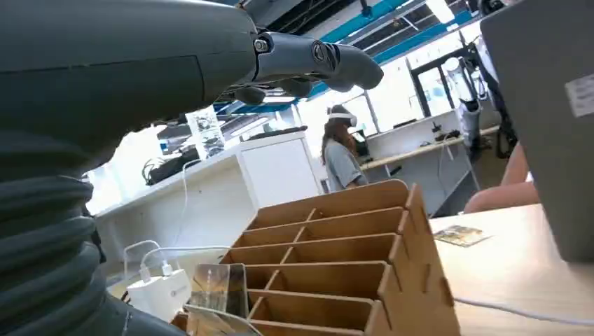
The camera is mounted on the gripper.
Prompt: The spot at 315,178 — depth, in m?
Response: 0.698 m

